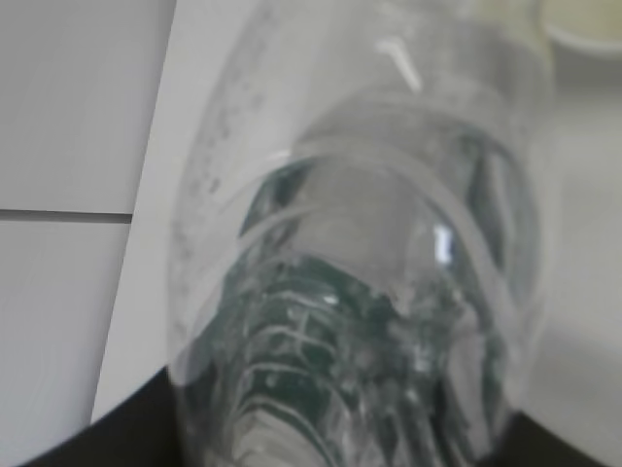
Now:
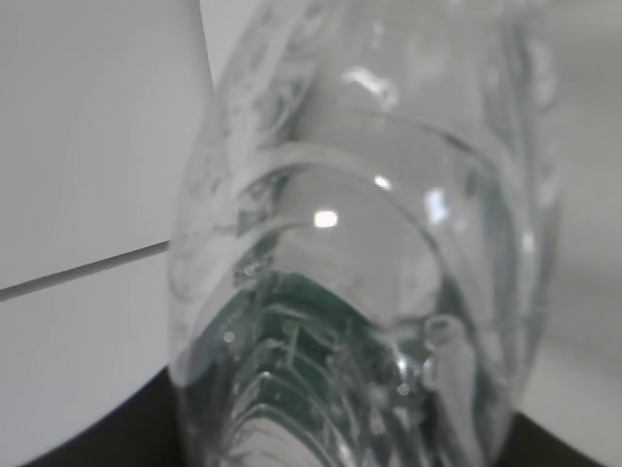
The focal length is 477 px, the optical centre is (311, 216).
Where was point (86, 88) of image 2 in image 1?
[24, 19]
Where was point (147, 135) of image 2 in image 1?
[71, 92]
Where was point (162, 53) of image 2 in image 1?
[120, 19]
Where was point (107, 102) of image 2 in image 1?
[41, 43]
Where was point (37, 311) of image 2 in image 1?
out of view
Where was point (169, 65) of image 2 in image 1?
[122, 34]
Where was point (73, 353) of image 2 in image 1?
out of view
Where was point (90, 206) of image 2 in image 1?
out of view
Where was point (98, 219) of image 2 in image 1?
out of view
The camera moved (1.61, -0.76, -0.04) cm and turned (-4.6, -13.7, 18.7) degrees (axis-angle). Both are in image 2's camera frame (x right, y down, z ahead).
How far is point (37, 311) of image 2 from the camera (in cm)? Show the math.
Match in image 1: out of view, so can't triangulate
Depth by eye ≈ 32.9 cm
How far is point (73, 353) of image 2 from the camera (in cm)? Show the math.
Match in image 1: out of view, so can't triangulate
Depth by eye ≈ 34.8 cm
